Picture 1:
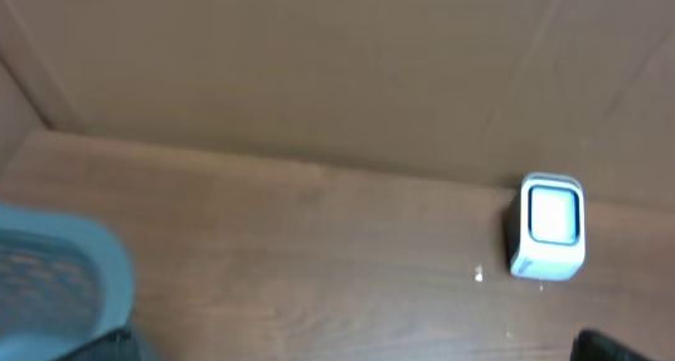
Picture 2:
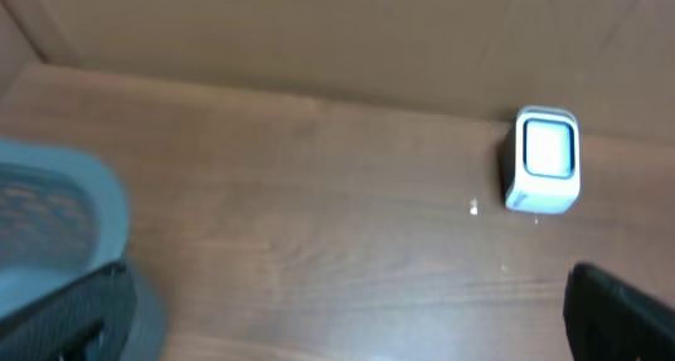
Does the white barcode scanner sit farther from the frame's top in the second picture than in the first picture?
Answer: no
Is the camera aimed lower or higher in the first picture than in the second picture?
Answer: higher
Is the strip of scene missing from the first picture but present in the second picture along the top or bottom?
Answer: bottom
